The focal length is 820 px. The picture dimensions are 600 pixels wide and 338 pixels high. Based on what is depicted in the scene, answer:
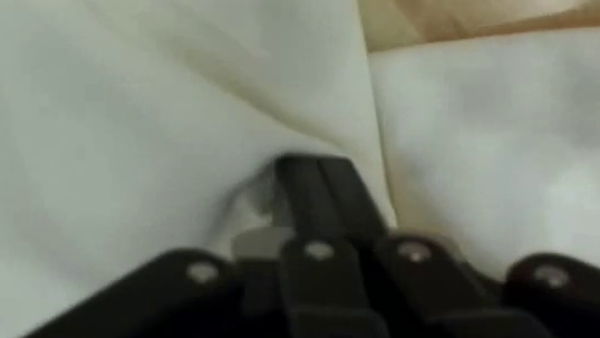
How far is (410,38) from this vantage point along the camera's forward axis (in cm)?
19.0

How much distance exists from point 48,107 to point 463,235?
97mm

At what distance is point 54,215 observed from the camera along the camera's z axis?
18.4 cm

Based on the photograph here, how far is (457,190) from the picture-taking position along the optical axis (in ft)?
0.621

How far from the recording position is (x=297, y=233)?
5.58 inches

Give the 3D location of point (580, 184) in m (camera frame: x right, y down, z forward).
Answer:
(0.061, 0.003, 0.192)

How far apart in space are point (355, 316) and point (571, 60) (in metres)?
0.104

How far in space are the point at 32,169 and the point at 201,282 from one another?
0.084m

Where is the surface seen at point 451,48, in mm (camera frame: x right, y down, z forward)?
(33, -27, 186)

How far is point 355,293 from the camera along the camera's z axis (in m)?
0.117

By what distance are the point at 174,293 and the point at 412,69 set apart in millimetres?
93

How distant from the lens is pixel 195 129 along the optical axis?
17.5 centimetres

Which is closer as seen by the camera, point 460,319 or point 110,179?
point 460,319

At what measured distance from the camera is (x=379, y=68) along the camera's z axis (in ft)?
0.610

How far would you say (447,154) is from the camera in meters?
0.189

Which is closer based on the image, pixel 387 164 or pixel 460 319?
pixel 460 319

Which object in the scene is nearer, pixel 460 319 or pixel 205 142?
pixel 460 319

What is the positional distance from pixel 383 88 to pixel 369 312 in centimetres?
8.9

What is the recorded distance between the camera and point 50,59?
0.575ft

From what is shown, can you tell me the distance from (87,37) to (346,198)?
0.068 metres

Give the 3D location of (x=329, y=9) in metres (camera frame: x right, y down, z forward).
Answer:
(0.006, -0.034, 0.177)
